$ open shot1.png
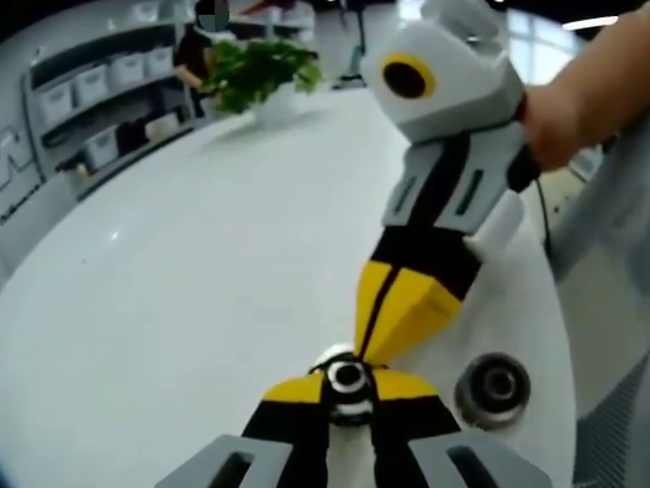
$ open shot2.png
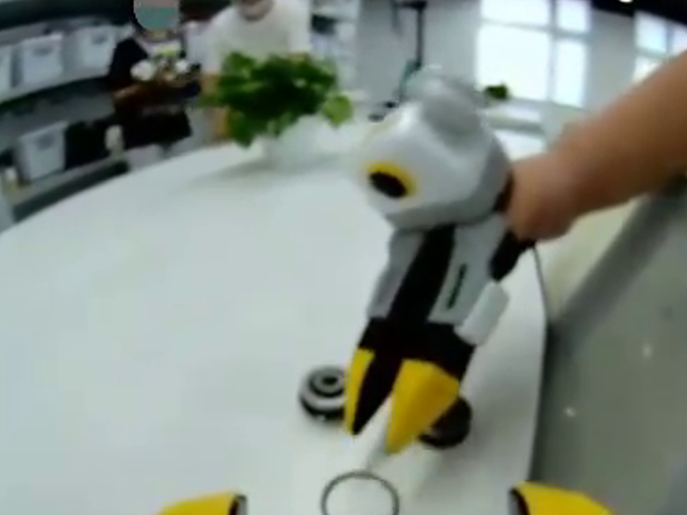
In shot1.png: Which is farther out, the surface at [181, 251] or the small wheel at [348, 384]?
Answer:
the surface at [181, 251]
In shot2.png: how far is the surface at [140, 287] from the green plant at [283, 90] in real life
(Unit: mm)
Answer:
about 563 mm
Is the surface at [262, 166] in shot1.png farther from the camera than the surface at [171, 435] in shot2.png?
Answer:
yes
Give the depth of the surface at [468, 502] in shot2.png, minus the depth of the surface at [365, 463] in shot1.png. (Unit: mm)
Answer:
90 mm
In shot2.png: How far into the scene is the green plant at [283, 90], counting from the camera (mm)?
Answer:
about 815 mm
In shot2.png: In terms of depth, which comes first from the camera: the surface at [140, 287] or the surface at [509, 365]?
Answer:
the surface at [509, 365]
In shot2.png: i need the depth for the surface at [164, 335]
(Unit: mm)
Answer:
about 346 mm
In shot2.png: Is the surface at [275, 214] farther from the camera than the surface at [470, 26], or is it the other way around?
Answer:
the surface at [470, 26]
